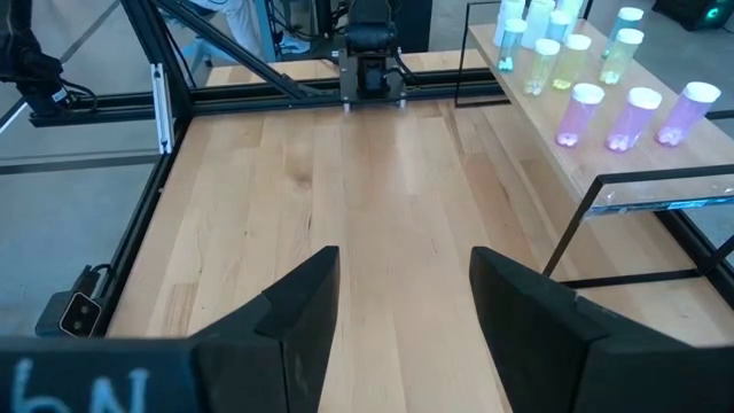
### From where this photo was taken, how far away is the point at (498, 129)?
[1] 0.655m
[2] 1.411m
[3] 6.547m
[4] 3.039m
[1]

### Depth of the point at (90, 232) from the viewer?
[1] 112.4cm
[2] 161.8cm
[2]

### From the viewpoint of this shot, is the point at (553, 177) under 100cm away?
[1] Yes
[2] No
[1]

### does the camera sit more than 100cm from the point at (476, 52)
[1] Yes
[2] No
[2]

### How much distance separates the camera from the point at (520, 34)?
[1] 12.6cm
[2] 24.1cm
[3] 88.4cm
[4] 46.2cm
[4]

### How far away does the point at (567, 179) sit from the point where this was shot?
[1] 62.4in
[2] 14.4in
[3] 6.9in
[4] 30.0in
[2]

